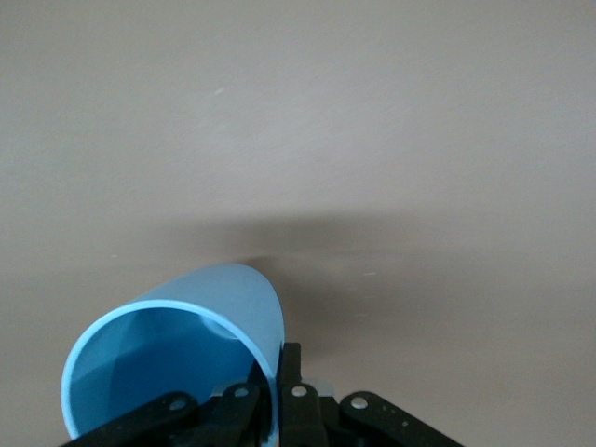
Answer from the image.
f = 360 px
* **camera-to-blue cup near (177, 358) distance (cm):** 18.8
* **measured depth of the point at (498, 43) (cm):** 25.9
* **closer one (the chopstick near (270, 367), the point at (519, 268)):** Not visible
